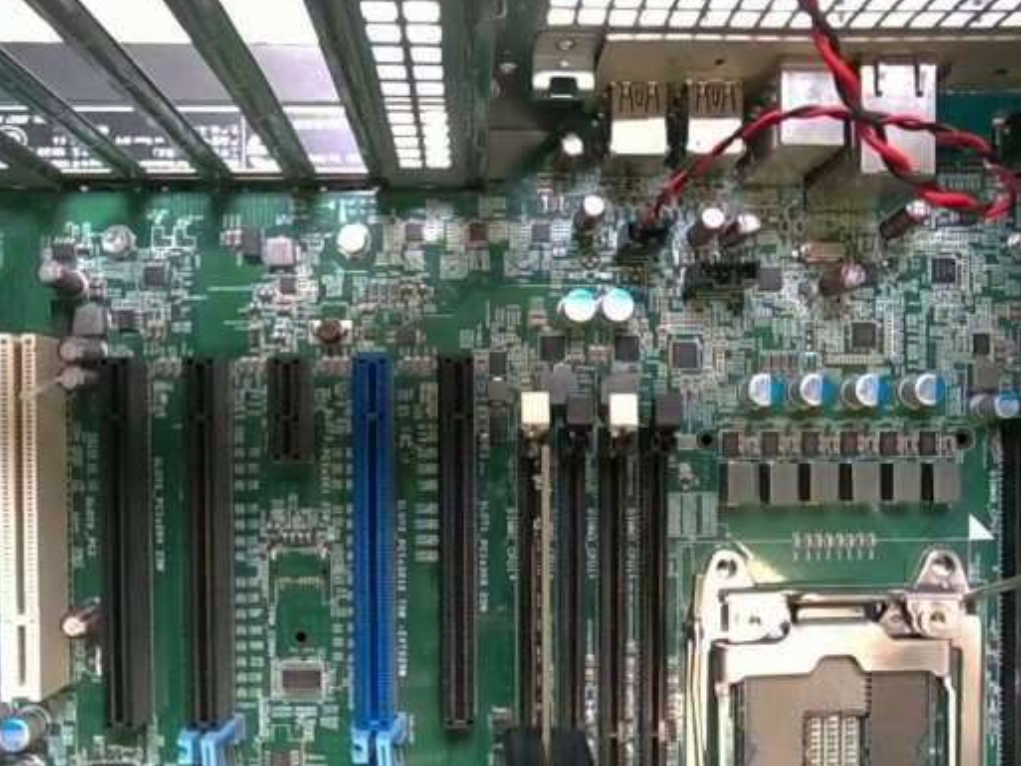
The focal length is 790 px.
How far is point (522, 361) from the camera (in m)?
0.199
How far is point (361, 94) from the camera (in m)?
0.145
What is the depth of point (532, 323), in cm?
19.9
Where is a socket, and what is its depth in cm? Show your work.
Pixel: (838, 719)
Edges: (687, 710), (980, 720)
Size in pixels = √((980 - 687)² + (720 - 710)²) = 293 px
Physical size ≈ 7.7 cm
Distance from the camera = focal length × physical size / size in pixels = 790 × 7.7 / 293 = 20.8 cm
